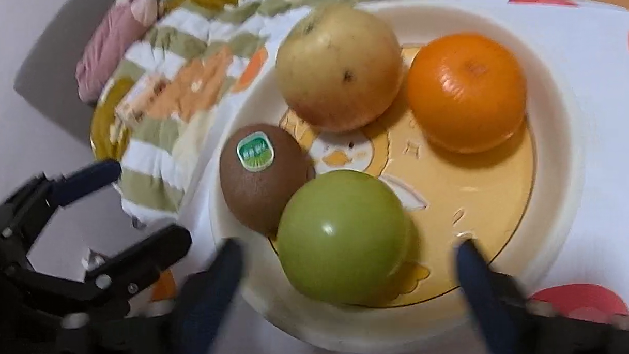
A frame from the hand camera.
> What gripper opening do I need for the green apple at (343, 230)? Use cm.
4.4 cm
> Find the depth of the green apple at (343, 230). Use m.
0.096 m
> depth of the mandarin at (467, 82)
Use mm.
120 mm
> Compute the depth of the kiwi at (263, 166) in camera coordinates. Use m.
0.155 m
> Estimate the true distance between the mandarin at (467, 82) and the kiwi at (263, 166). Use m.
0.103 m
